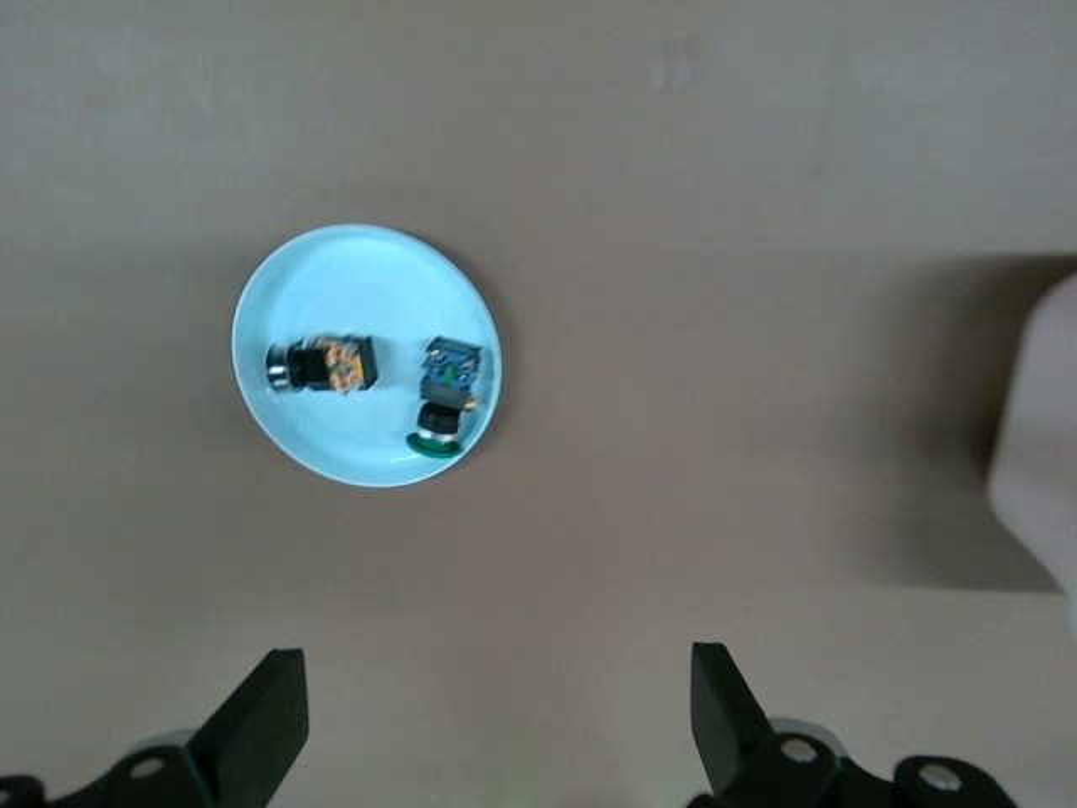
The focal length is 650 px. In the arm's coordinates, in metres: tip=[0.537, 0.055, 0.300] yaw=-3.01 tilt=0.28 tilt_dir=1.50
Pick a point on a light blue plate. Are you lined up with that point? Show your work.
Light blue plate: at (345, 278)
Going straight down, the gripper lands at: (552, 342)
Gap right in the image ≈ -0.139 m
Gap up in the image ≈ 0.047 m
Image right, in the arm's axes = (cos(yaw), sin(yaw)) = (cos(-3.01), sin(-3.01)) = (-0.991, -0.131)
Image up, in the arm's axes = (-sin(yaw), cos(yaw)) = (0.131, -0.991)
Move = gap right · image right + gap up · image up = -0.139 · (-0.991, -0.131) + 0.047 · (0.131, -0.991) = (0.144, -0.028) m
New position = tip + move = (0.537, 0.055) + (0.144, -0.028) = (0.681, 0.027) m
Length of the move = √(0.144² + (-0.028)²) = 0.147 m
Lined up (within 0.02 m)? 0.147 ≥ 0.02, so no
